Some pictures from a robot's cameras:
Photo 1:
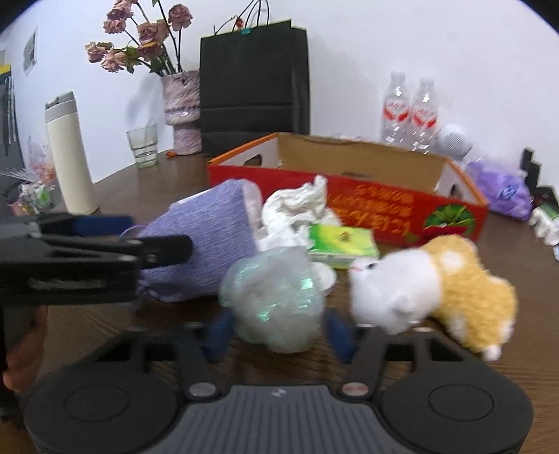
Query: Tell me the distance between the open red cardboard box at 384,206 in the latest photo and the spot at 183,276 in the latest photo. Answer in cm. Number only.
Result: 19.7
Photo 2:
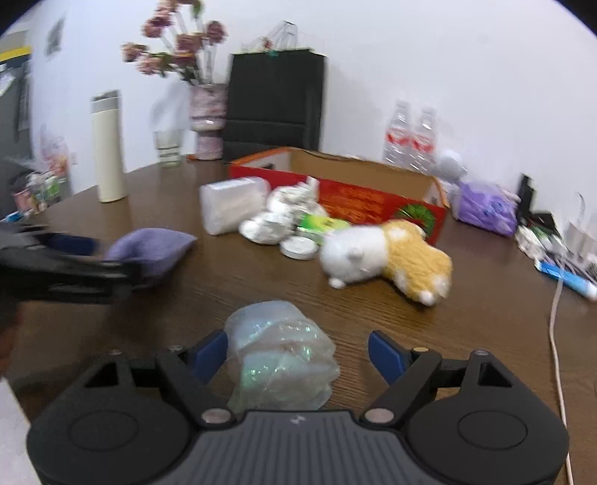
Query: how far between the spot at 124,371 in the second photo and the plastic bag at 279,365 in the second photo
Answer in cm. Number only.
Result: 6.7
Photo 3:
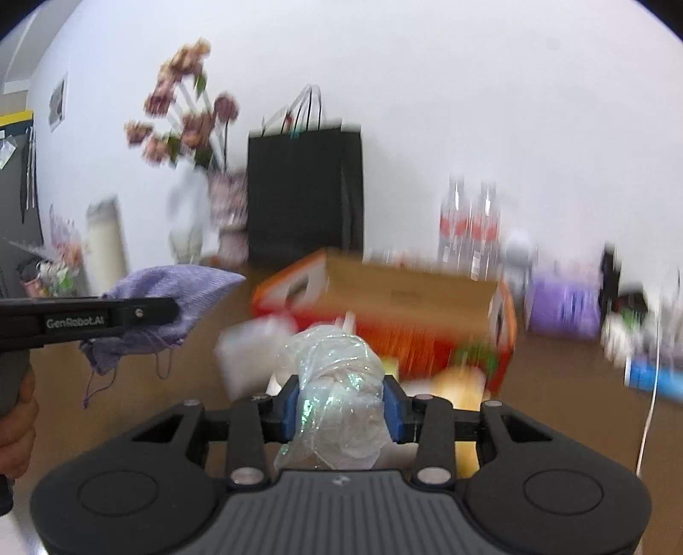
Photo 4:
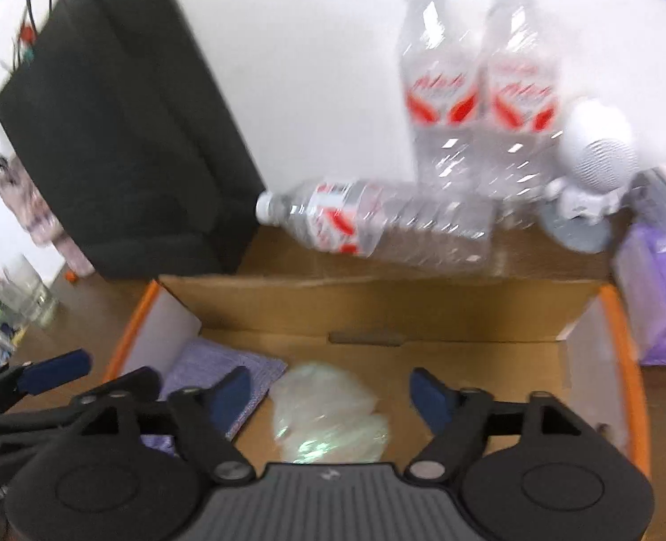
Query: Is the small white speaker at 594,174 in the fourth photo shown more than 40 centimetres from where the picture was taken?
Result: no
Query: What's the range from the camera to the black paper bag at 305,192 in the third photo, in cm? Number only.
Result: 62.4
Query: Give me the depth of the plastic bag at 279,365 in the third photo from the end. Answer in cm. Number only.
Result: 11.8
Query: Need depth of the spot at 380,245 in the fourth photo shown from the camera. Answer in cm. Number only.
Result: 26.6
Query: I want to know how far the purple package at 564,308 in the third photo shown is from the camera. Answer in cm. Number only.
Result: 42.7
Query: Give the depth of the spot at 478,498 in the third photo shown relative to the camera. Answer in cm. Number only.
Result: 4.7
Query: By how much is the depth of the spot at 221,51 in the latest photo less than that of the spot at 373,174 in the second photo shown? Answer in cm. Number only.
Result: 28.5
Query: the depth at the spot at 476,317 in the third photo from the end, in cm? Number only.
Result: 25.1
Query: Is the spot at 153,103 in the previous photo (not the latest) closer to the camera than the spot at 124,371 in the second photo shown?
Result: no
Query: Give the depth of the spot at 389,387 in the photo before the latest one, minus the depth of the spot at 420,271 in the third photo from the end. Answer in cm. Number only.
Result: -12.0
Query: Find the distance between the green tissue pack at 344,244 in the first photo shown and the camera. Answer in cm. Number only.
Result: 23.6
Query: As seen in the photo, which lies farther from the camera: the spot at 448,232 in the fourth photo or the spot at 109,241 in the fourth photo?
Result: spot at 109,241 in the fourth photo
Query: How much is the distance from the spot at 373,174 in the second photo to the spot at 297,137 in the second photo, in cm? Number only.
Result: 21.4
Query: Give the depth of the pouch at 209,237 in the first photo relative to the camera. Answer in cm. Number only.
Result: 17.4
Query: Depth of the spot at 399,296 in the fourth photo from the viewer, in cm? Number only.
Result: 19.9
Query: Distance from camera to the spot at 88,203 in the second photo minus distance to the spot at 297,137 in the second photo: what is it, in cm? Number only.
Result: -16.3
